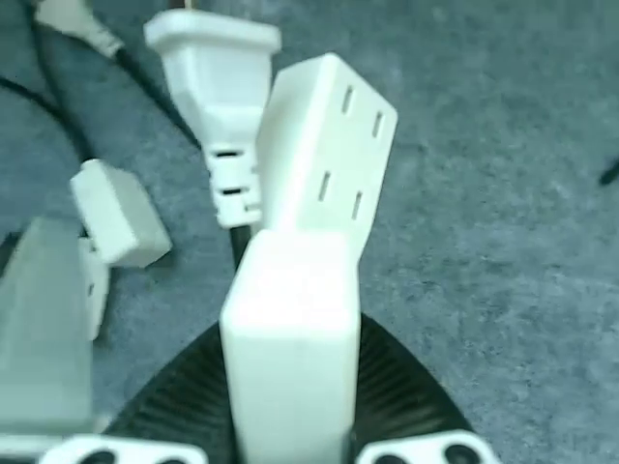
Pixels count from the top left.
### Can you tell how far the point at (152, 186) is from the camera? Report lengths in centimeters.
Around 22.2 cm.

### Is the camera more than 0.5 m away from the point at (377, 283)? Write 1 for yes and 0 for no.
0

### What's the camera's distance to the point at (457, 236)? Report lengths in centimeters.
It's 19.9 cm away.

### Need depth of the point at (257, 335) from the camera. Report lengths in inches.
It's roughly 3.0 in from the lens.

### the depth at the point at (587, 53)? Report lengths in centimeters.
I'd estimate 17.8 cm.

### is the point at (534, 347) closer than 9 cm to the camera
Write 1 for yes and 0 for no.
0

